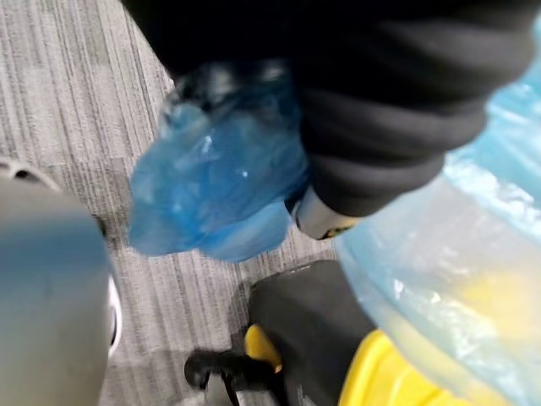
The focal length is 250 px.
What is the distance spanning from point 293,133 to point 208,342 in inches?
24.13

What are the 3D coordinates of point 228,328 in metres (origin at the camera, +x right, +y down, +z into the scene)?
(-0.117, 0.275, 0.596)

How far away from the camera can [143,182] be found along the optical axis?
0.100 metres

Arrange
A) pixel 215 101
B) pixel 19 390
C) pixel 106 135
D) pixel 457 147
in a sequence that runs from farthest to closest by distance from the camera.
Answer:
pixel 106 135 > pixel 19 390 > pixel 215 101 > pixel 457 147

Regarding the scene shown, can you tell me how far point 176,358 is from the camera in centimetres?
55.0

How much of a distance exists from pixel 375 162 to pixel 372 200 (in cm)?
1.4

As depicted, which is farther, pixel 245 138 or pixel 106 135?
pixel 106 135

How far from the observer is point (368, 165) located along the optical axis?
0.202ft

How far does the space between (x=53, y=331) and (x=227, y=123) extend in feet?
0.484

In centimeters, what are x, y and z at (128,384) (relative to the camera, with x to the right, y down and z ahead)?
(-30.3, 34.9, 51.3)

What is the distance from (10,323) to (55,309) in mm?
26

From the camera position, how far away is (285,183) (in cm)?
9.2

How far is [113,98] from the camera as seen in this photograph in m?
0.526

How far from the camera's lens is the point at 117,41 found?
531 millimetres

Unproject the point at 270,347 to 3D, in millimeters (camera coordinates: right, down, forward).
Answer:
(-16, 277, 520)

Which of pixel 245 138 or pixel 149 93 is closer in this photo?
pixel 245 138

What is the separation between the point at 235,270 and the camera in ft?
1.994

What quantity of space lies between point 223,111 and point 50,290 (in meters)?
0.146

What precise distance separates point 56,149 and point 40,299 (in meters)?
0.493

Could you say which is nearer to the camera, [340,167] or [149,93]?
[340,167]

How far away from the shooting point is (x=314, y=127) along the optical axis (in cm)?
6.2

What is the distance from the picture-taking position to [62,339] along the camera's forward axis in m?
0.139

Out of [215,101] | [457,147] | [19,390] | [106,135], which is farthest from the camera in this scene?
[106,135]
